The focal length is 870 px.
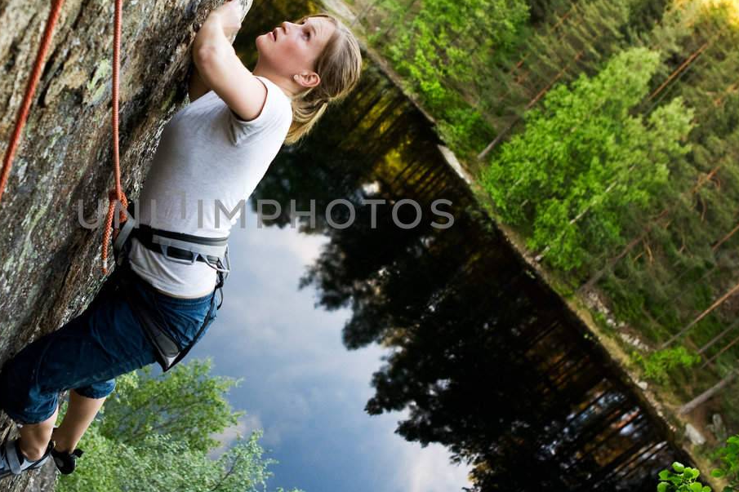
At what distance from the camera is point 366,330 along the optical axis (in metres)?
29.3

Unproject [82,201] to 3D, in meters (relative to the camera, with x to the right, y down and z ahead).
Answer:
(-1.30, -0.20, 3.84)

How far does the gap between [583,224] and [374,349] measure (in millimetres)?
9026

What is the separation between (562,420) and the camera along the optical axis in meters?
28.4

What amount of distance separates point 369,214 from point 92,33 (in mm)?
29003

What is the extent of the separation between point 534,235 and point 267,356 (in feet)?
37.2

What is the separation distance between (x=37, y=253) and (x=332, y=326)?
25332 millimetres

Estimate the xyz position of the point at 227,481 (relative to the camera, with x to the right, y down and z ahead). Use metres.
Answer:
(-2.17, 3.58, 13.27)

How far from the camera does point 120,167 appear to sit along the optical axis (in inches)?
165

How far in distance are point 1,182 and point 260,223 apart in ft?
87.3

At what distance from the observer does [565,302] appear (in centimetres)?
3168

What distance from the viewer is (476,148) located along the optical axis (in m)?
36.7

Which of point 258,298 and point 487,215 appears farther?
point 487,215

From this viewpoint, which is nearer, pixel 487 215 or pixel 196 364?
pixel 196 364

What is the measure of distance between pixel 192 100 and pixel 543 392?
25633 mm

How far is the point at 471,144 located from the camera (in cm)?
3670

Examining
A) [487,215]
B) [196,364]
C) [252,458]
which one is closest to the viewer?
[252,458]

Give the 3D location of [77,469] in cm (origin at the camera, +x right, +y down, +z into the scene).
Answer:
(-458, 351, 1341)

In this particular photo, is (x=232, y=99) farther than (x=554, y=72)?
No

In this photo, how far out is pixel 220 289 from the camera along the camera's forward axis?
4.50 meters

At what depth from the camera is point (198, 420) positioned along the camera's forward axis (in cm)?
1794

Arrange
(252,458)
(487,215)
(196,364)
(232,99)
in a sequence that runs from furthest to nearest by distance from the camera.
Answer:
(487,215)
(196,364)
(252,458)
(232,99)

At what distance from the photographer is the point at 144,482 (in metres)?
13.0
